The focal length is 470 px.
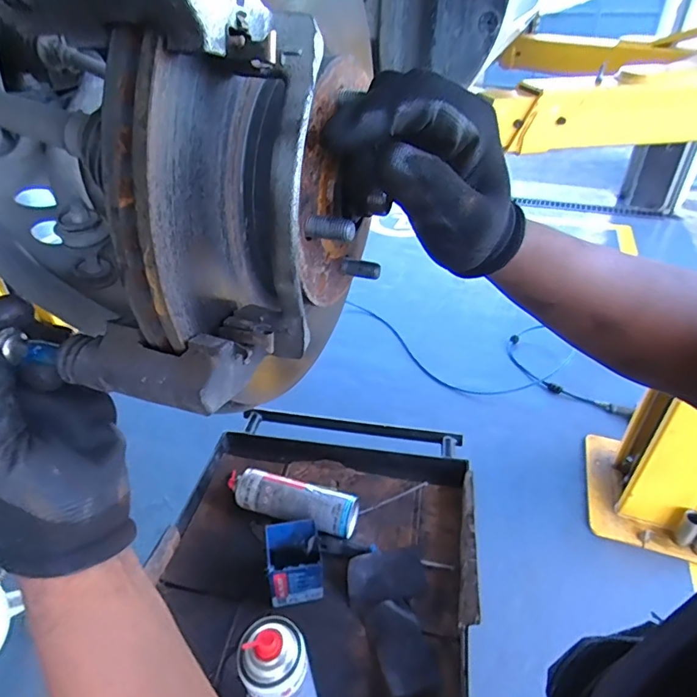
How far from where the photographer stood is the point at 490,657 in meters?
1.33

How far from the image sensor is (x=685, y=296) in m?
0.33

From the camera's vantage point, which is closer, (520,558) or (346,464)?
(346,464)

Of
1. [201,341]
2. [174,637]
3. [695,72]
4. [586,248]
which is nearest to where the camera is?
[201,341]

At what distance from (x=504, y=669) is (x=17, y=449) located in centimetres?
148.6

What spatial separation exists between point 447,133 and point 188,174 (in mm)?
123

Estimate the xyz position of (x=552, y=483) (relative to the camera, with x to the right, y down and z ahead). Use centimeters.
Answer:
(75.1, 49.5, 174.0)

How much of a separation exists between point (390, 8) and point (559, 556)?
158.3 centimetres

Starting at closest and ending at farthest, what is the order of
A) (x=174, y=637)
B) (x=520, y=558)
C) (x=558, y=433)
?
(x=174, y=637), (x=520, y=558), (x=558, y=433)

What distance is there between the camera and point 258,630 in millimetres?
463

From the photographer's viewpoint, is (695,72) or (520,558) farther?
(520,558)

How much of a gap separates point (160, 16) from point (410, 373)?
2.15 metres

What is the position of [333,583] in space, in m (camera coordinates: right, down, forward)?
(-0.022, 0.349, 0.702)

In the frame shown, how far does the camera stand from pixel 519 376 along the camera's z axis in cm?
214.5

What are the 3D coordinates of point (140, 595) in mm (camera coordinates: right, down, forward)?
(-116, 137, 263)

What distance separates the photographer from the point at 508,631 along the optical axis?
4.565 feet

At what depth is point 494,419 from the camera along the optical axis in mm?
1958

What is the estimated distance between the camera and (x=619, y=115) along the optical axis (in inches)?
32.24

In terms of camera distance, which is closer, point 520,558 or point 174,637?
point 174,637

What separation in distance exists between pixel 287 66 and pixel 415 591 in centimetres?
68.1

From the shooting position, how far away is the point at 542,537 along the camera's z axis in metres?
1.57

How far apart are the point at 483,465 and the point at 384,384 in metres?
0.63

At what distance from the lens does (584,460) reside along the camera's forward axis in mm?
1813
